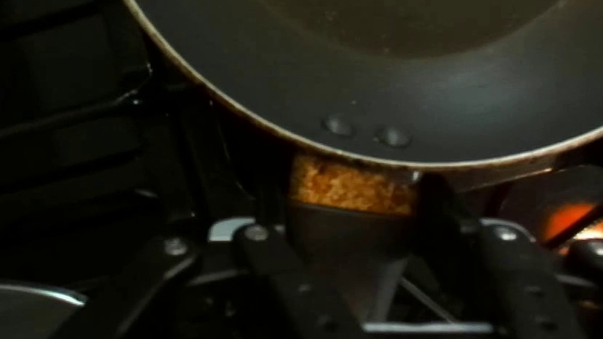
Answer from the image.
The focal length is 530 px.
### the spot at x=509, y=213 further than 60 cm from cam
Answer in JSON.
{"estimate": false}

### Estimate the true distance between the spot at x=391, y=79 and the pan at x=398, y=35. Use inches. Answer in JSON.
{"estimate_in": 0.6}

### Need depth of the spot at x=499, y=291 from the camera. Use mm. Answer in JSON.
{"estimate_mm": 102}

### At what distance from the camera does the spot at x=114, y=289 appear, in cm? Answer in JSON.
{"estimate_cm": 10.2}

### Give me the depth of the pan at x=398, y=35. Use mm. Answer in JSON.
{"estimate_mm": 183}

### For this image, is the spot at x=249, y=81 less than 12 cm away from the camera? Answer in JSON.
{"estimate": false}

